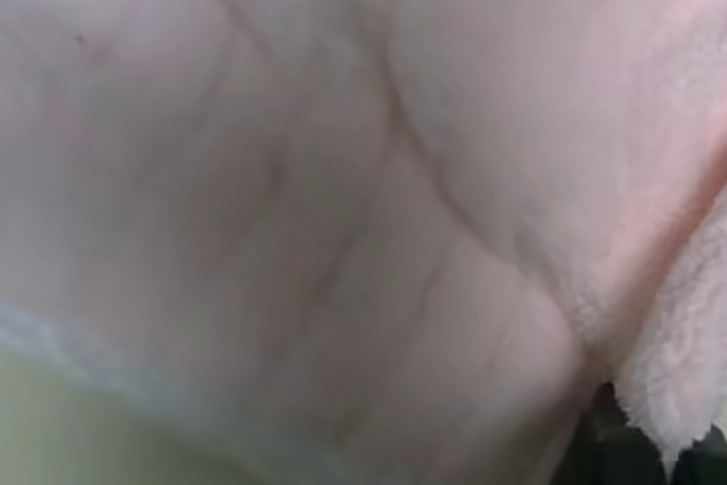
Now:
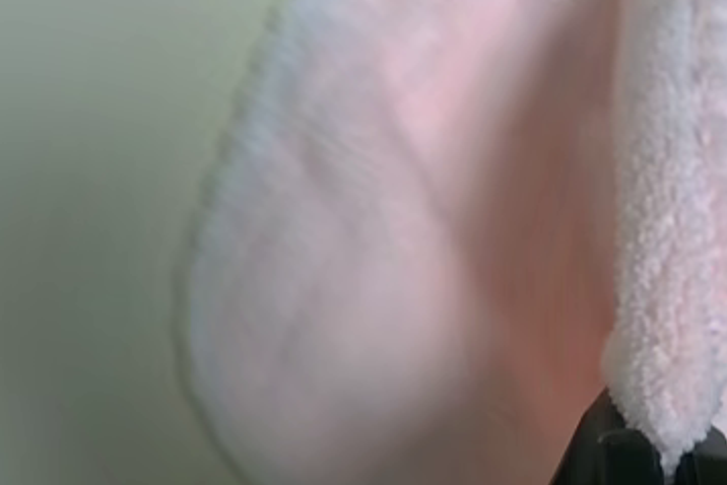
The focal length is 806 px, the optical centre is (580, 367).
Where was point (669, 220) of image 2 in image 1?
moved
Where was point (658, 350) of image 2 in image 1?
moved
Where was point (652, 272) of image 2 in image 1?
moved
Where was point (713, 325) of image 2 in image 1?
moved
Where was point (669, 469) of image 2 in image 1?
on the gripper
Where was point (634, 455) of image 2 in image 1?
on the gripper
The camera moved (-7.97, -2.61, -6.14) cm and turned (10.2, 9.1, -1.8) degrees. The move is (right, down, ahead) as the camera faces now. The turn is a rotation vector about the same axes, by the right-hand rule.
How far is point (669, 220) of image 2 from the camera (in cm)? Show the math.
In image 1: it moved, so can't triangulate
Estimated depth ≈ 12.2 cm
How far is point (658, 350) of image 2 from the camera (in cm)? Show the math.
In image 1: it moved, so can't triangulate
Estimated depth ≈ 11.5 cm
